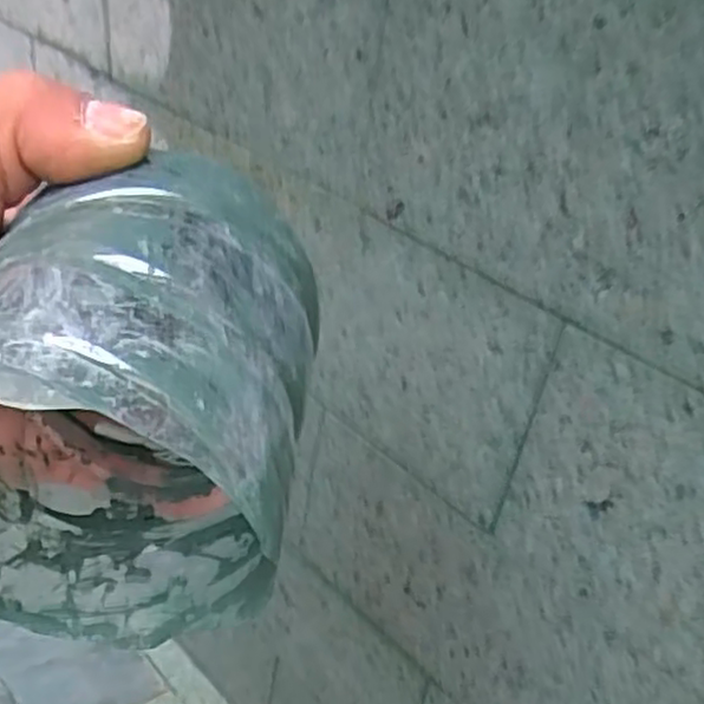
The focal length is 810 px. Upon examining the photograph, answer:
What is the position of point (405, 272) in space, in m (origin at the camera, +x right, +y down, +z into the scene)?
(0.020, -0.030, 0.332)

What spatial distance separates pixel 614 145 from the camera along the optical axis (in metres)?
0.254

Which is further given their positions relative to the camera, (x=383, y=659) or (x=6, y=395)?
(x=383, y=659)

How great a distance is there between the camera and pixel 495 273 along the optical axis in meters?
0.296

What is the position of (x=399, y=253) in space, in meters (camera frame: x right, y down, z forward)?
(0.017, -0.038, 0.332)

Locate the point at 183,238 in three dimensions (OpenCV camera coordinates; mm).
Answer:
(-35, -23, 166)

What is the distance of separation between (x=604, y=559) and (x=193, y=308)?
0.204 m

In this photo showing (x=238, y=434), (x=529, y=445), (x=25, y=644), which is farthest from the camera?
(x=25, y=644)

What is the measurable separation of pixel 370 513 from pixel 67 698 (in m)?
0.321

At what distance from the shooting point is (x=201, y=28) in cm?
39.2

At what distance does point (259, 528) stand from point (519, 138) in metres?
0.180

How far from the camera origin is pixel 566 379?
288mm

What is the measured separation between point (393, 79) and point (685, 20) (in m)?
0.101

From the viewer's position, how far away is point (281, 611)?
47.1cm

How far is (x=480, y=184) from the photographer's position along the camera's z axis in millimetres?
293

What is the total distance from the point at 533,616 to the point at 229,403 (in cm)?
22.9

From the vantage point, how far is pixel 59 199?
7.01 inches

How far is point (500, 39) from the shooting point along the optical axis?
0.892ft

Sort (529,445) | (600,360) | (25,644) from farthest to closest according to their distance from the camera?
1. (25,644)
2. (529,445)
3. (600,360)

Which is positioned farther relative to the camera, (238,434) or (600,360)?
(600,360)

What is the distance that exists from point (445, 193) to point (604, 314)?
71 mm

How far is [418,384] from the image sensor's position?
34.1cm

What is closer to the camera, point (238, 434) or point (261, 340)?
point (238, 434)
